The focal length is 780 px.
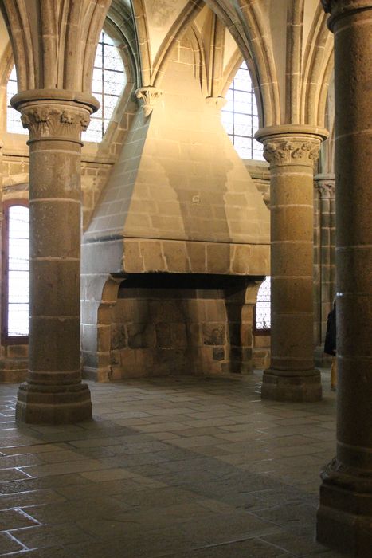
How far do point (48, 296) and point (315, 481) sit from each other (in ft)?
11.1

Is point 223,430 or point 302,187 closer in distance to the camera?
point 223,430

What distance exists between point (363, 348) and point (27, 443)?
3.56 m

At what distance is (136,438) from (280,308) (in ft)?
9.95

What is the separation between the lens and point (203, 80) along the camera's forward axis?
1234 cm

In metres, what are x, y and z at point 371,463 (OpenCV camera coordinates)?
(0.95, 0.95, 4.02)

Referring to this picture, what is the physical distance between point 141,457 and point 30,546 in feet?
7.14

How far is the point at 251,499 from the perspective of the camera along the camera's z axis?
489cm

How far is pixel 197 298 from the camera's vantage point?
485 inches

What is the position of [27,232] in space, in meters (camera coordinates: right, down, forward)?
(-2.37, -0.70, 11.71)

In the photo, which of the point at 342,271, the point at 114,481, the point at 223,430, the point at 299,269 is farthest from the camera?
the point at 299,269

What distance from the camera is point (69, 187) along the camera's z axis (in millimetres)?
7723

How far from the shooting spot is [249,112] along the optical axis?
1387 centimetres

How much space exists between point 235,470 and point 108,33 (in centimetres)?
851

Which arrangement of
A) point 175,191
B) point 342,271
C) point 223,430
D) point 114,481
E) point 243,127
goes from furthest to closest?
point 243,127, point 175,191, point 223,430, point 114,481, point 342,271

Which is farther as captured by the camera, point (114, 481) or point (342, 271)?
point (114, 481)

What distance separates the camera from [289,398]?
9172mm

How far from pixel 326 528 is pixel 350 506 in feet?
0.64

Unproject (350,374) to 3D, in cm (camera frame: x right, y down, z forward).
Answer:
(86, 50, 411)

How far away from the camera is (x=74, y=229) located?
7738mm

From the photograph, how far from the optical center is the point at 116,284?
11.0 metres

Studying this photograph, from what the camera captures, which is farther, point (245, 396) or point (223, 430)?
point (245, 396)

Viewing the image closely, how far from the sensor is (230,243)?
11352 mm
